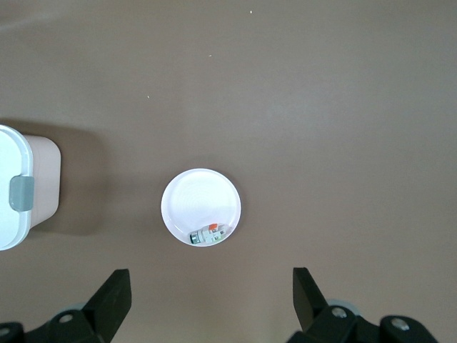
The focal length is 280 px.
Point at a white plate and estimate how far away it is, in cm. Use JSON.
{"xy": [201, 198], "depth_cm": 64.8}
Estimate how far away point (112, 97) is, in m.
0.632
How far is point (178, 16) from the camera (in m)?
0.608
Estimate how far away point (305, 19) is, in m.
0.602
